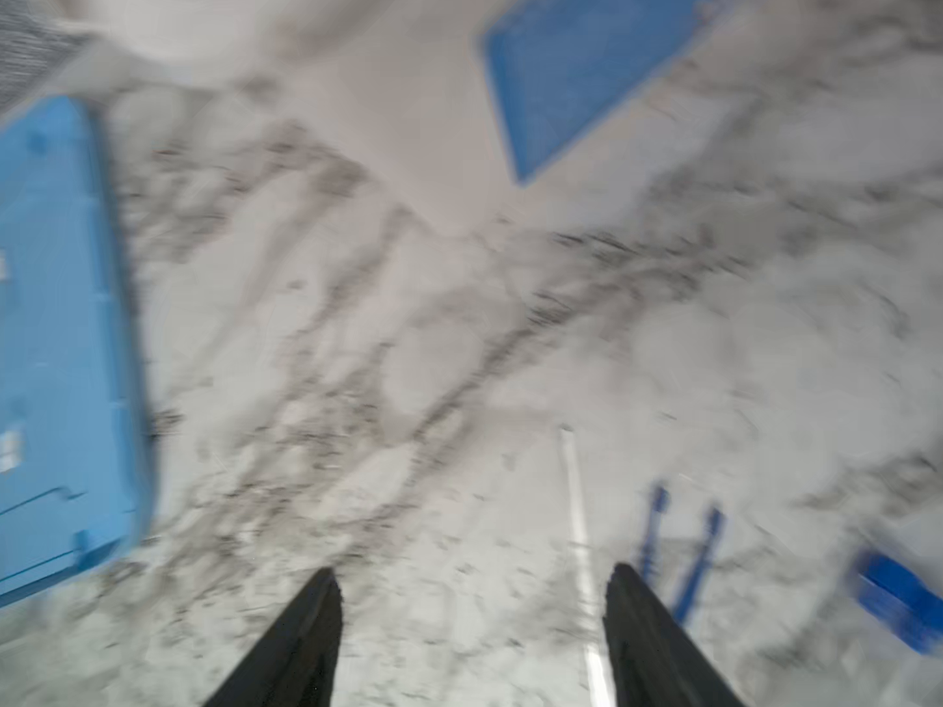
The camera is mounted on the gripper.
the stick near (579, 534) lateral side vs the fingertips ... right
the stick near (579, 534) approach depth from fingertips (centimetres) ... 8.8
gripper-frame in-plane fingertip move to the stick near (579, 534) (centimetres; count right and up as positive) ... (5.7, -8.3)
